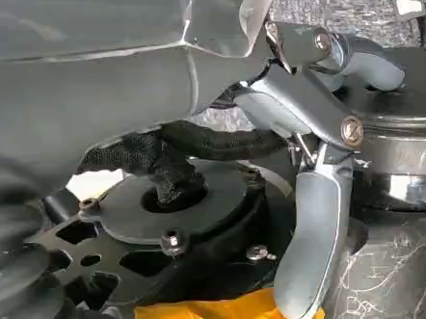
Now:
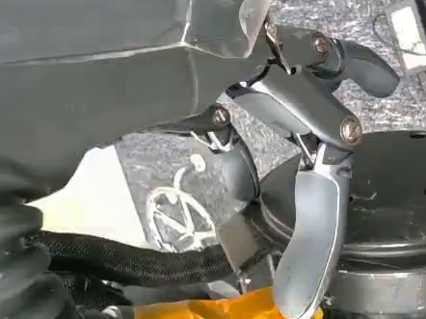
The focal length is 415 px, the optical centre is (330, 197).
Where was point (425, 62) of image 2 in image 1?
[418, 8]
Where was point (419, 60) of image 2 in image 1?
[412, 5]
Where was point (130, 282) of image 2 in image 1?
[192, 151]
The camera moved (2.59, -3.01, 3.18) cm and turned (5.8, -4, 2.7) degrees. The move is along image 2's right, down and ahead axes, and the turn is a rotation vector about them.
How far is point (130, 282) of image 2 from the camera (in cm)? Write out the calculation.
In image 1: (192, 151)
Lens distortion: small
With the camera's turn undone = (192, 151) rotated by (-5.8, 4, -2.7) degrees = (223, 199)
Disparity in x = 223 − 130 = 93 px
Pixels from centre = 223 − 330 = -107 px
Depth = (focal length × move right − pixels from centre × move ahead) / disparity = (415 × 2.59 − (-107) × 3.18) / 93 = (1074.85 − (-340.26)) / 93 = 1415.11 / 93 = 15.2 cm
